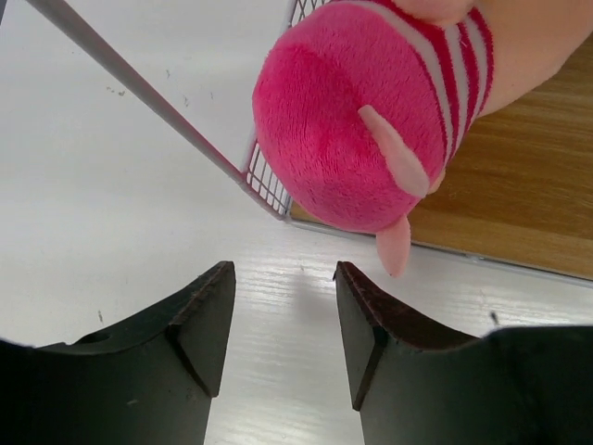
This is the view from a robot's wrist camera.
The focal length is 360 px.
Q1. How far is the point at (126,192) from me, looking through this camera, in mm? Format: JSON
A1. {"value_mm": 250}

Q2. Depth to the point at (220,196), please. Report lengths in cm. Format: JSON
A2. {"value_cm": 23}

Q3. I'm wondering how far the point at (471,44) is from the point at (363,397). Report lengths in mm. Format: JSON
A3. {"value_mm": 103}

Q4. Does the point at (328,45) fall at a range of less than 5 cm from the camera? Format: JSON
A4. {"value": false}

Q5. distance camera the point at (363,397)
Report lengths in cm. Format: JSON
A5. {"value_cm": 9}

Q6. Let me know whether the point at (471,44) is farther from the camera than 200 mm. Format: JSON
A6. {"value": false}

